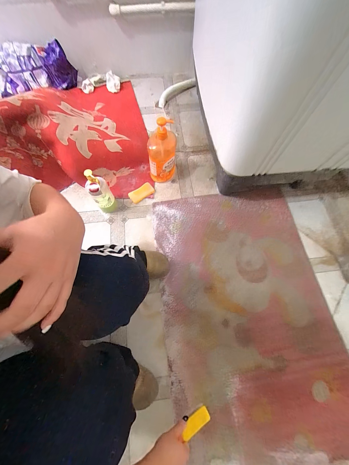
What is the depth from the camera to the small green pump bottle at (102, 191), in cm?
68.0
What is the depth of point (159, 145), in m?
0.672
